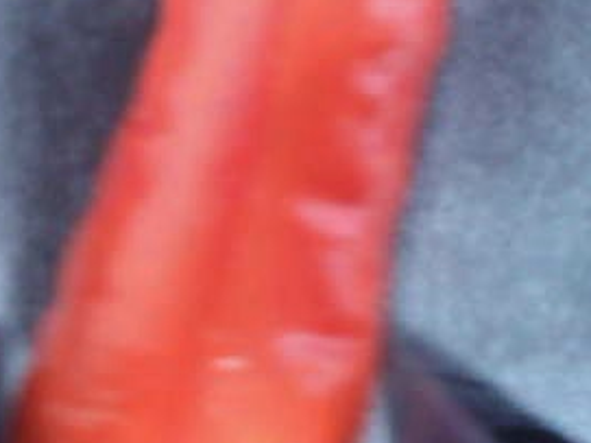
- In this picture, how far from the camera is the carrot at (245, 208)?
- Somewhere near 9.4 cm.
- Can you tell how far the surface at (528, 140) is from the camera?
- Around 12.9 cm.
- Which is farther from the spot the photo was taken from, the surface at (164, 350) or the surface at (522, 396)?
- The surface at (522, 396) is further.
